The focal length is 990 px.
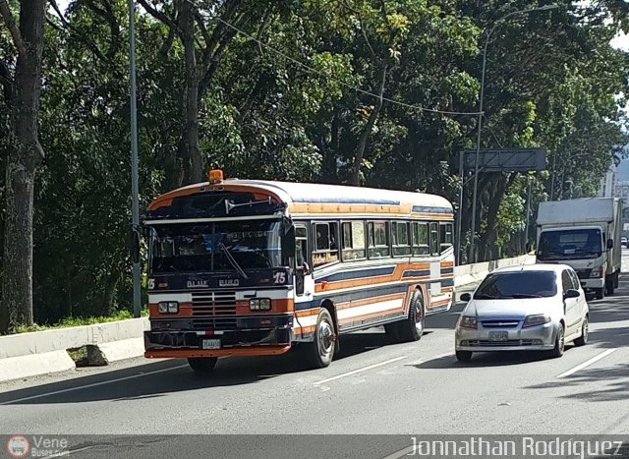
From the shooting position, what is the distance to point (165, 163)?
102 ft

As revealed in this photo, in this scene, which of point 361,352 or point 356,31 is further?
point 356,31

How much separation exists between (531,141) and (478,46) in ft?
35.4

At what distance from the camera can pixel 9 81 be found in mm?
22141

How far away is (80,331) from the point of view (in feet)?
59.8

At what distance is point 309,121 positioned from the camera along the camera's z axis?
1583 inches

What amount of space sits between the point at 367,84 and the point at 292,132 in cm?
1110

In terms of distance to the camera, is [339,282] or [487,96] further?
[487,96]

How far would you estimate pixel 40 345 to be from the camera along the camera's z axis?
56.5 ft

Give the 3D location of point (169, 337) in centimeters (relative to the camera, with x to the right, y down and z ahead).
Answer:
(-223, 166, 1516)

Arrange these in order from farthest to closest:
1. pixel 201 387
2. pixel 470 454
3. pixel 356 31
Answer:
pixel 356 31, pixel 201 387, pixel 470 454

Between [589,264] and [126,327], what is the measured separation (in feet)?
55.8

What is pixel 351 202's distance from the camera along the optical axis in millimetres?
17969

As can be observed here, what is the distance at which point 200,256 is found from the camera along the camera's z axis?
15.2m

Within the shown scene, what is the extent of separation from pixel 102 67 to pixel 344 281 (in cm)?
1564

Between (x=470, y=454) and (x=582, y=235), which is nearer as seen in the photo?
(x=470, y=454)

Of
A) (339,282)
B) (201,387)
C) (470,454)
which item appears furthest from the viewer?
(339,282)

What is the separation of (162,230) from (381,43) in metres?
25.4

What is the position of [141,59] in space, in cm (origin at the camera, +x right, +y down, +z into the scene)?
(-545, -534, 3098)

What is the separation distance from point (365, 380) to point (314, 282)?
2.25 meters

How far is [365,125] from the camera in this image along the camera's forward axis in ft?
147

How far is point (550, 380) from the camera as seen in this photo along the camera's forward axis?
1359 cm

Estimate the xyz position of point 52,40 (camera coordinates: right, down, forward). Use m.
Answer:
(-7.80, -5.62, 29.38)
